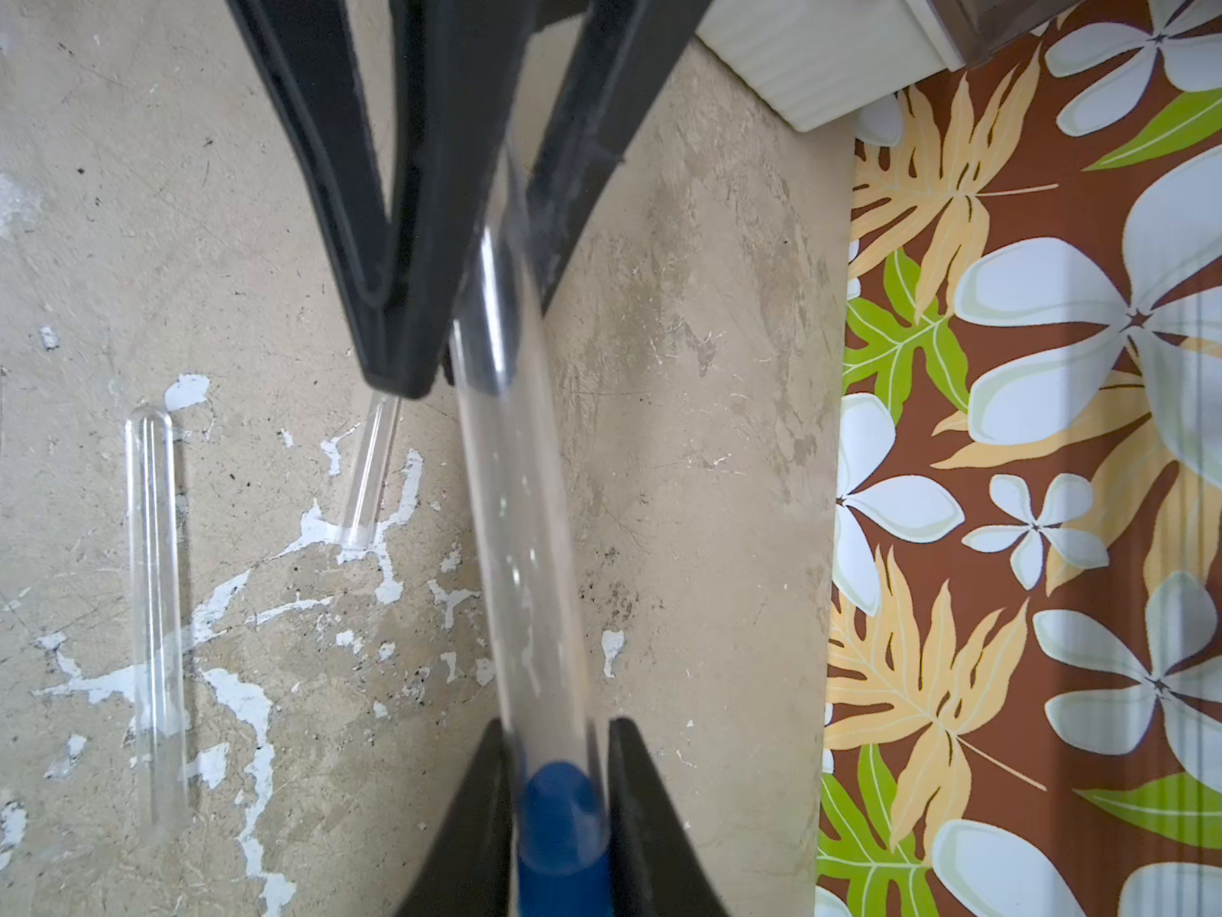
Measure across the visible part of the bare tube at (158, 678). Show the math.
True span ≈ 15.6 cm
Edges: (148, 405), (165, 838)
Apparent span = √((165 - 148)² + (838 - 405)²) = 433 px
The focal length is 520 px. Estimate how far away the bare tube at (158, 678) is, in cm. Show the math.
Depth = focal length · true span / apparent span = 520 · 15.6 / 433 = 18.7 cm
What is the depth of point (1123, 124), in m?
0.447
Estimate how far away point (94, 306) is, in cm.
18.7
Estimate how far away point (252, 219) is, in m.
0.219
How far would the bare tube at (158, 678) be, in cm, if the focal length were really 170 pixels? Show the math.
Depth = focal length · true span / apparent span = 170 · 15.6 / 433 = 6.1 cm
